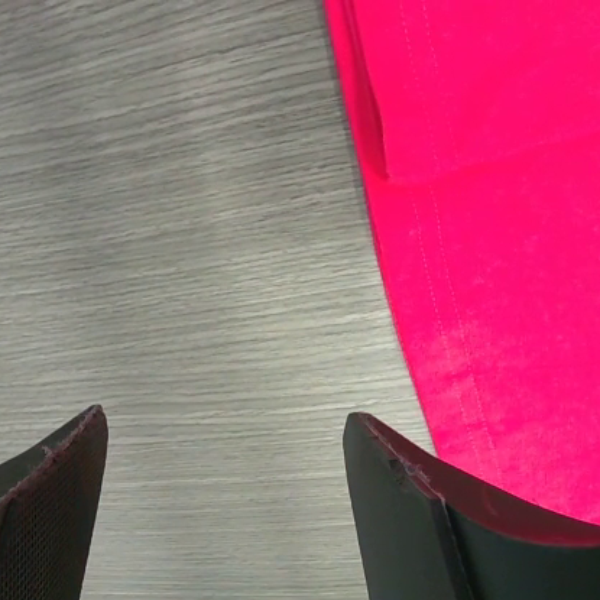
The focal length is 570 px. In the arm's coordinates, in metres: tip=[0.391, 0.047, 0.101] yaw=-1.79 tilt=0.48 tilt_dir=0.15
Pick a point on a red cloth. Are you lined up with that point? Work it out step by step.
Red cloth: at (528, 130)
Going straight down, the gripper lands at: (272, 306)
Offset right in the picture: about 0.082 m
Offset up in the picture: about 0.068 m
Picture right, in the arm's axes = (cos(yaw), sin(yaw)) = (cos(-1.79), sin(-1.79)) = (-0.217, -0.976)
Picture up, in the arm's axes = (-sin(yaw), cos(yaw)) = (0.976, -0.217)
Move = offset right * picture right + offset up * picture up = 0.082 * (-0.217, -0.976) + 0.068 * (0.976, -0.217) = (0.049, -0.095) m
Target = tip + move = (0.391, 0.047) + (0.049, -0.095) = (0.440, -0.048) m
Distance to move = sqrt(0.049^2 + (-0.095)^2) = 0.107 m
Lined up (within 0.02 m)? 0.107 >= 0.02, so no
